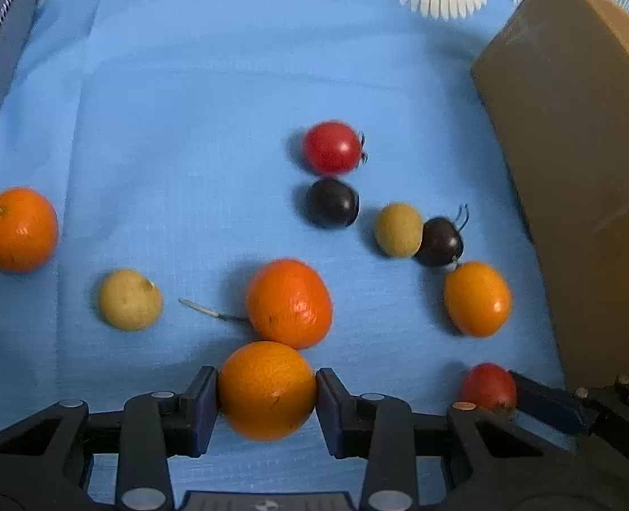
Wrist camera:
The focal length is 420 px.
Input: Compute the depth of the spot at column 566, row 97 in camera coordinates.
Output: About 23.1 cm
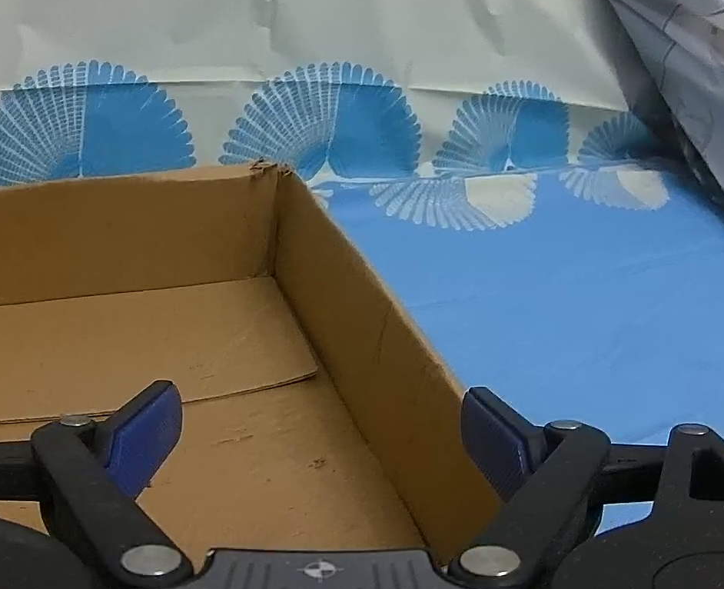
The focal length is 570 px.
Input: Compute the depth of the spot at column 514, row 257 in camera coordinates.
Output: About 61.8 cm
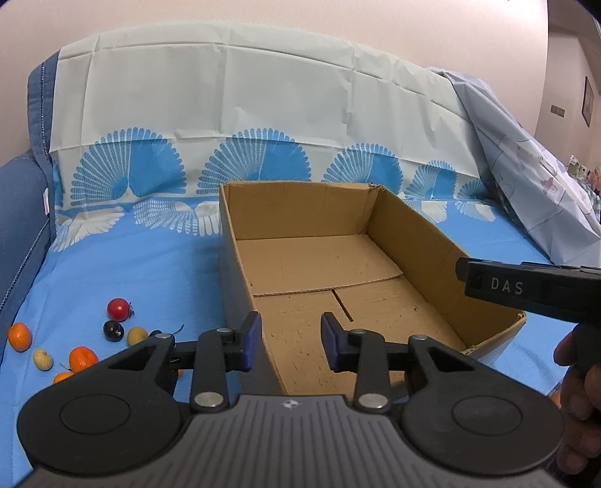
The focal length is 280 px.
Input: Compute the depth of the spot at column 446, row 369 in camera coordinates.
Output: About 7.5 cm
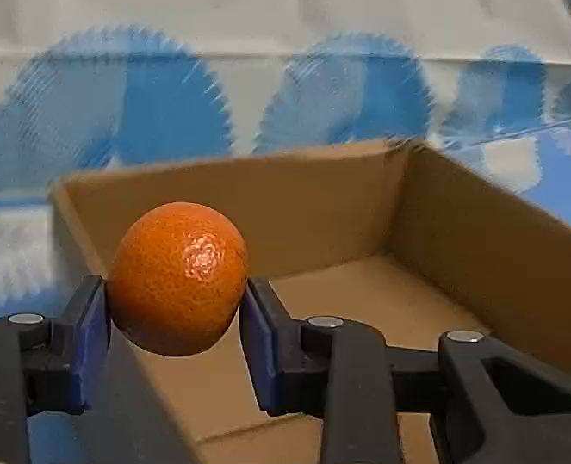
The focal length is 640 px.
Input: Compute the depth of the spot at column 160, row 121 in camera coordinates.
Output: About 62.9 cm
